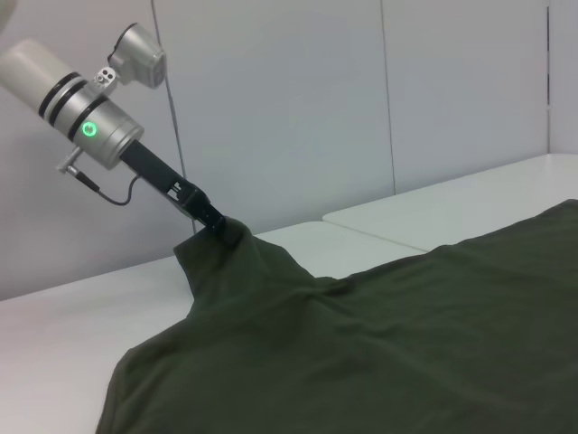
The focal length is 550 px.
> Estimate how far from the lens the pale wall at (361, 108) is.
Around 984 millimeters
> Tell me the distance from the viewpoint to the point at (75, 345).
Around 562 millimeters
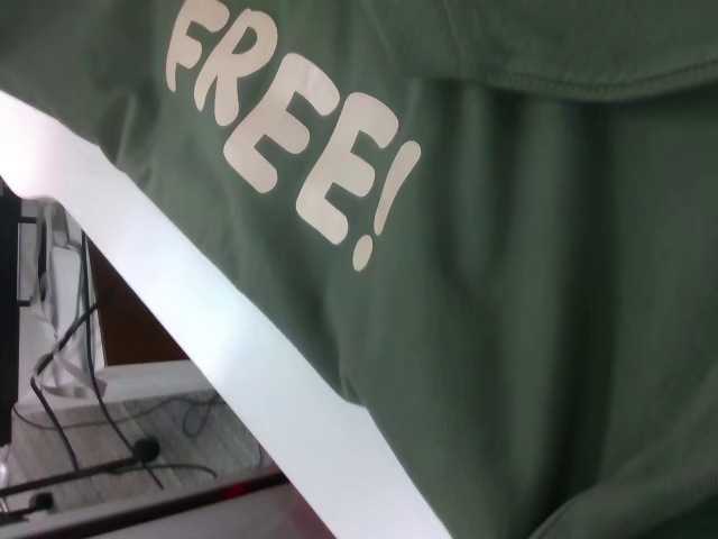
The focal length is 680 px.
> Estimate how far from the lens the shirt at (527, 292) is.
Around 228 millimeters
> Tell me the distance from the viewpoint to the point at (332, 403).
Around 279 millimeters
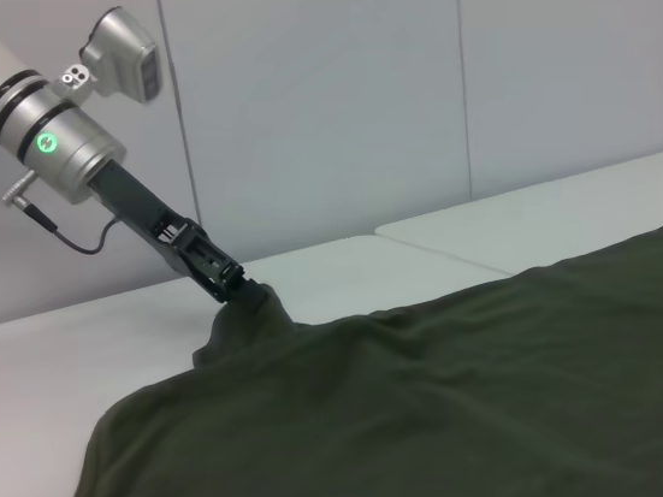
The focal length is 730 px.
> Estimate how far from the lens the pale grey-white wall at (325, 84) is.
Around 910 millimeters
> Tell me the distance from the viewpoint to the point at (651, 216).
Around 841 millimeters
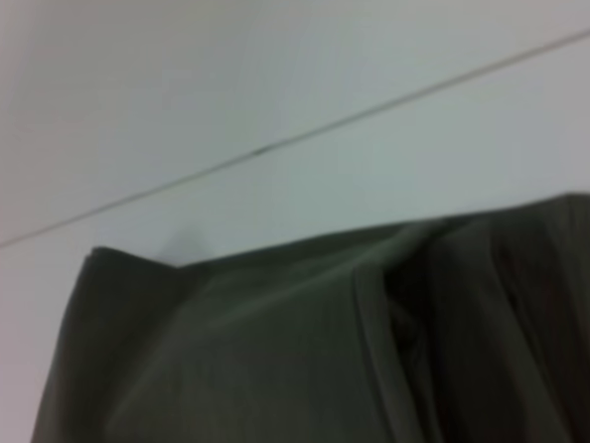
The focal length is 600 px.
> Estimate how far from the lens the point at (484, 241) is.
Around 282 millimeters
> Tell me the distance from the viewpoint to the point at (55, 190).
Around 515 millimeters
